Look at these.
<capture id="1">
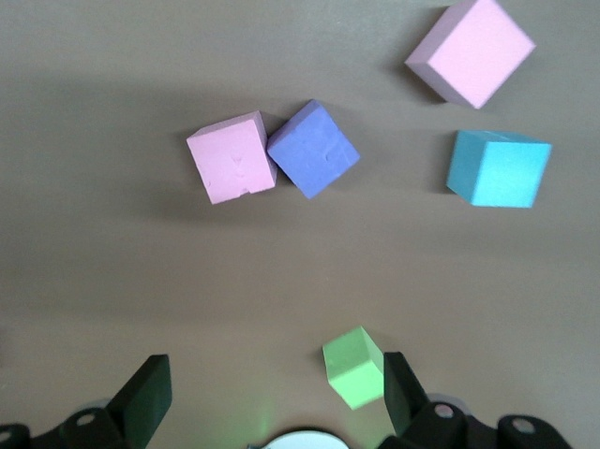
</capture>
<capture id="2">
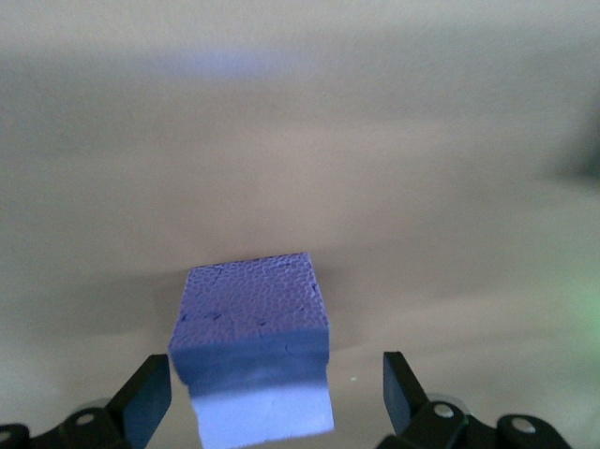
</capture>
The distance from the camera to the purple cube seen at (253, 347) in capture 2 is 13.9 cm.
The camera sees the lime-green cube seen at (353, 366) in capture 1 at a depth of 42.7 cm.
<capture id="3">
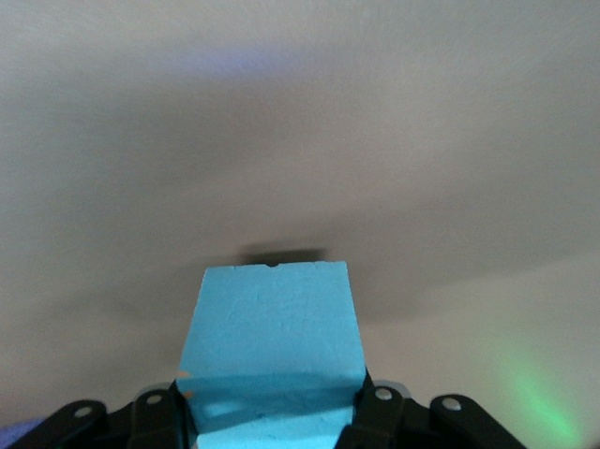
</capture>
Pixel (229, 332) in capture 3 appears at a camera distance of 13.2 cm.
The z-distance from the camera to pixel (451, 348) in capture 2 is 25.0 cm.
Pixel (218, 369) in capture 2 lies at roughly 14.1 cm from the camera.
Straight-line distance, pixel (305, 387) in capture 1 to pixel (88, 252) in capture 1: 33.4 cm.
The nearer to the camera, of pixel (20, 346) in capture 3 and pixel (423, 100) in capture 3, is pixel (423, 100) in capture 3.
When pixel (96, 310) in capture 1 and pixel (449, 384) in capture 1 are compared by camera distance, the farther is pixel (449, 384) in capture 1.
